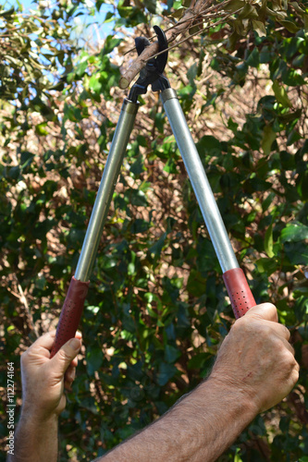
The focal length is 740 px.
the red rubber grip at 70,313_width (cm) = 3.2
